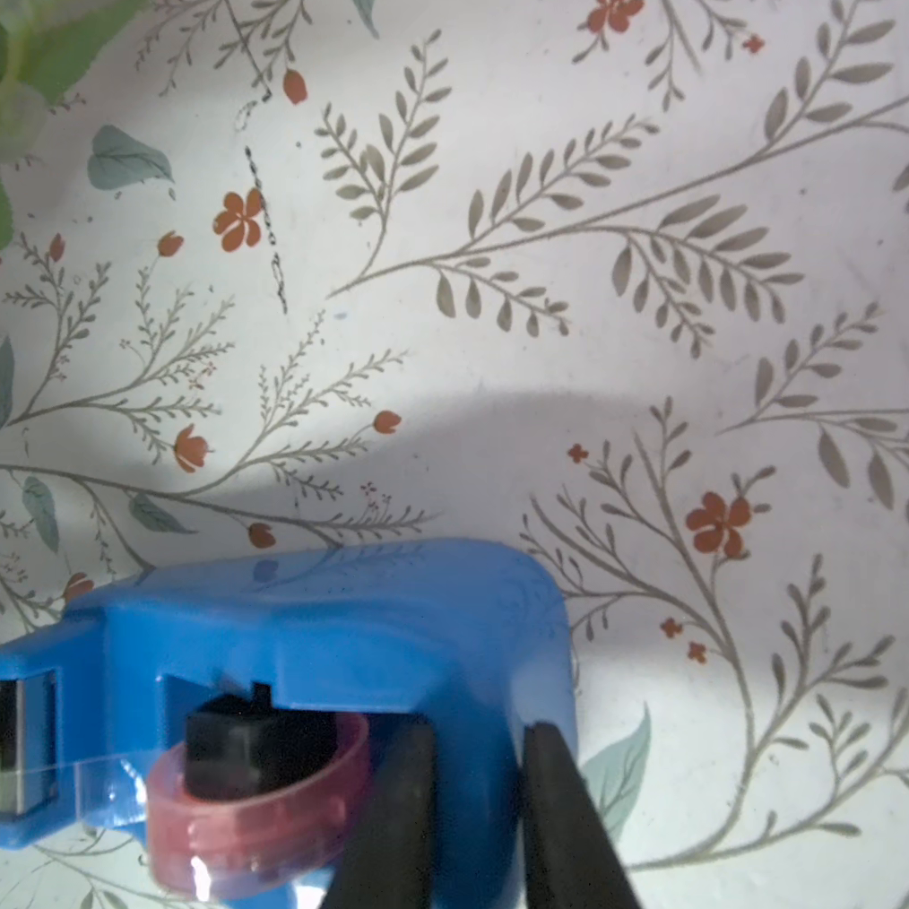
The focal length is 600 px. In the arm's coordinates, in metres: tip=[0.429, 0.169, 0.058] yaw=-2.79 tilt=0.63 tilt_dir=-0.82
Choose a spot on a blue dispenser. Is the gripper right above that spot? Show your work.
Blue dispenser: pixel (429, 628)
Spot straight below the gripper: (483, 761)
Error right in the picture ≈ -0.008 m
Error up in the picture ≈ 0.020 m
Picture right, in the arm's axes = (cos(yaw), sin(yaw)) = (cos(-2.79), sin(-2.79)) = (-0.939, -0.344)
Picture up, in the arm's axes = (-sin(yaw), cos(yaw)) = (0.344, -0.939)
Move = error right × picture right + error up × picture up = -0.008 × (-0.939, -0.344) + 0.020 × (0.344, -0.939) = (0.014, -0.016) m
Target = tip + move = (0.429, 0.169) + (0.014, -0.016) = (0.443, 0.153) m
Distance to move = √(0.014² + (-0.016)²) = 0.021 m
Lined up (within 0.02 m)? 0.021 ≥ 0.02, so no
